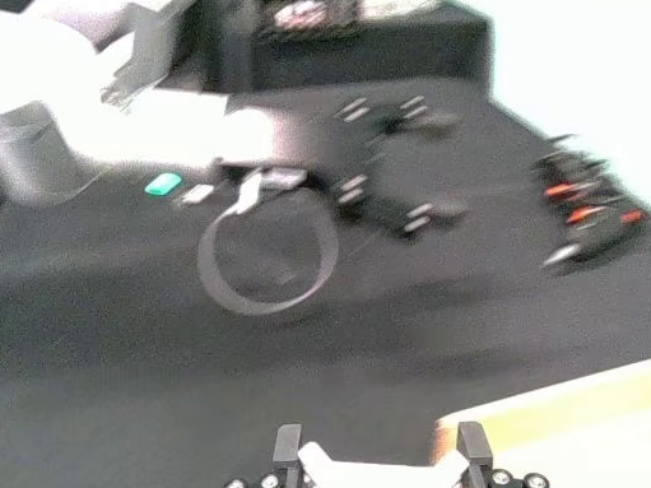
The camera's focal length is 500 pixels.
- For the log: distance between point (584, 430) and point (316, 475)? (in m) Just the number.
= 0.206
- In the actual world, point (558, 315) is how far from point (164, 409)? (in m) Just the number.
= 0.273
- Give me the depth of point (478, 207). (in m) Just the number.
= 0.467
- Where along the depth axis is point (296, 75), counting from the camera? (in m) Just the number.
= 1.039
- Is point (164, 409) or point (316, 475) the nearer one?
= point (316, 475)
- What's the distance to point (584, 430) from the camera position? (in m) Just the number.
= 0.275
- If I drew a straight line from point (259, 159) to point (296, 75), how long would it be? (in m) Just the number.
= 0.800
